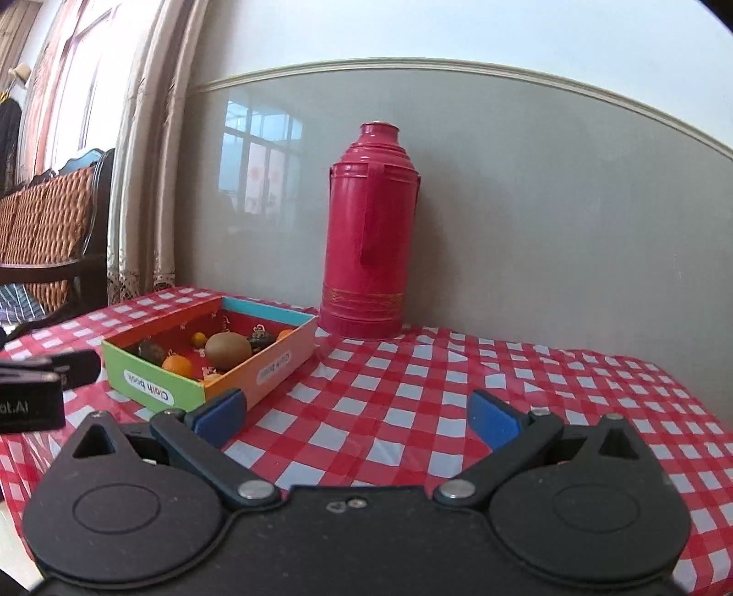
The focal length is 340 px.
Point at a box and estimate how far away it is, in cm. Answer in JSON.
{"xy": [151, 383], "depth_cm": 27.3}
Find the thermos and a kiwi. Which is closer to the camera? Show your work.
Thermos: at (369, 229), depth ≈ 49.1 cm
Kiwi: at (228, 350), depth ≈ 38.8 cm
Depths: 38.8 < 49.1
Closer to the camera: kiwi
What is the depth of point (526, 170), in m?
0.555
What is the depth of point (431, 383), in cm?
42.9
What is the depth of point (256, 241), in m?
0.751
